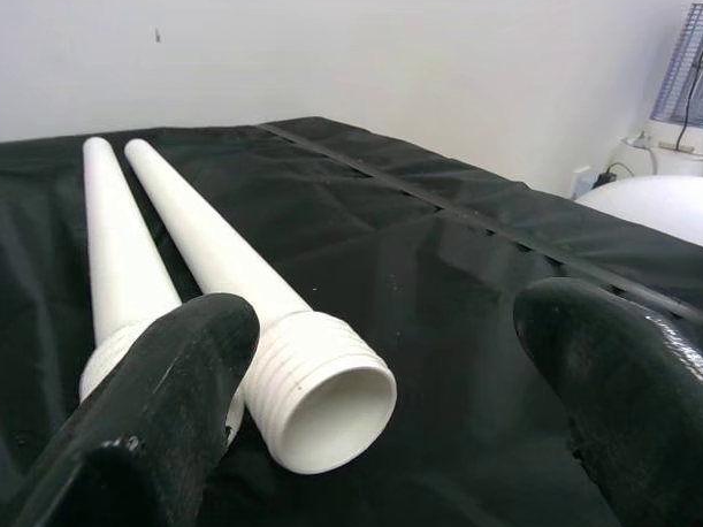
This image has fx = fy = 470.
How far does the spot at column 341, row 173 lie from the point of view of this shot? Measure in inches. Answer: 18.7
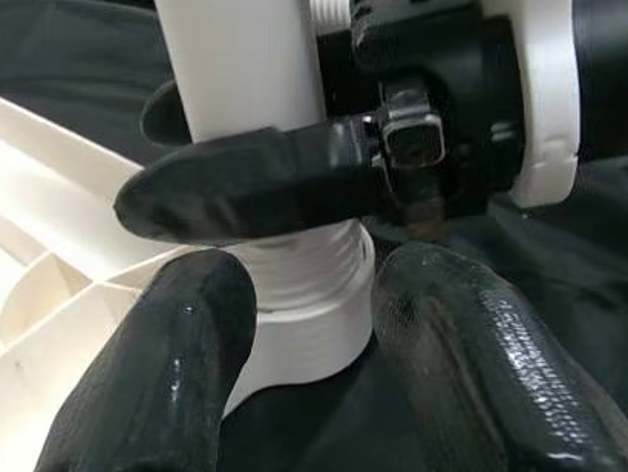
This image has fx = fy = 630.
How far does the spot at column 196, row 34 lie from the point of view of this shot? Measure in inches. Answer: 5.4
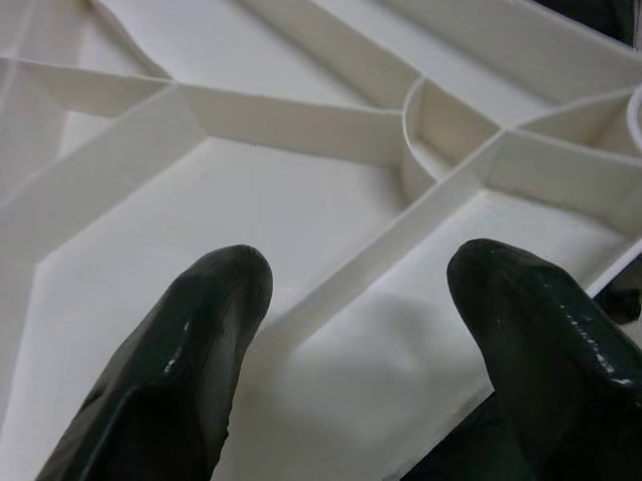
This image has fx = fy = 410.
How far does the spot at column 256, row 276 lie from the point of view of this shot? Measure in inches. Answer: 3.5
